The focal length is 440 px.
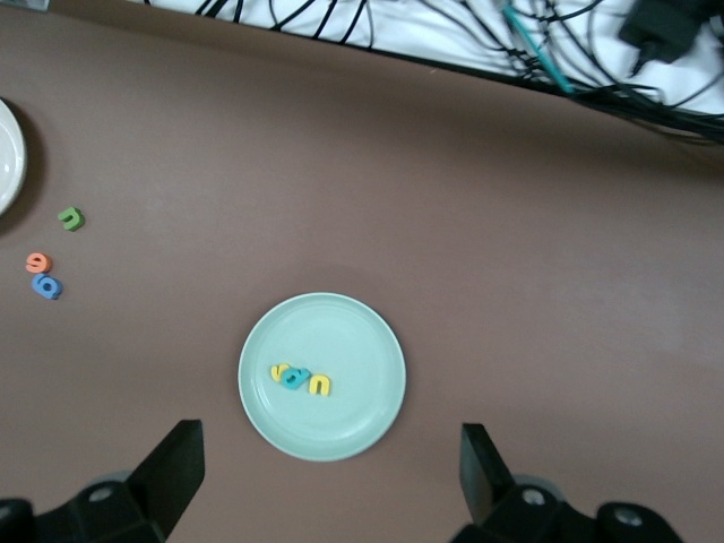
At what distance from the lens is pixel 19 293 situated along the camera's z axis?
553 millimetres

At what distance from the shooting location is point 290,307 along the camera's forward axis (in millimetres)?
532

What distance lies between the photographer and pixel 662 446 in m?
0.53

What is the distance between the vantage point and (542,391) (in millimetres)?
538

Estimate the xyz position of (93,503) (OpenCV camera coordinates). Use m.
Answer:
(-0.063, 0.054, 0.101)

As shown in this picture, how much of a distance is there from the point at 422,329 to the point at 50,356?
0.47m

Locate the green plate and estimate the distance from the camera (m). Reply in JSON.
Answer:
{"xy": [339, 421], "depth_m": 0.535}

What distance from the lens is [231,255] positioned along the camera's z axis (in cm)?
55.1

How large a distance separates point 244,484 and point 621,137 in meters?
0.64

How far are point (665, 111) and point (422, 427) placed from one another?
0.50 metres

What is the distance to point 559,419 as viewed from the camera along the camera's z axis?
1.760 ft

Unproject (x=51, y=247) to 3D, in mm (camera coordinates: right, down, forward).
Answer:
(-401, -33, 554)

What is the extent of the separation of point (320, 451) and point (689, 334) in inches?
18.79

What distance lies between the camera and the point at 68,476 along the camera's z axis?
0.54 m

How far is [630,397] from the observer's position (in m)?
0.54
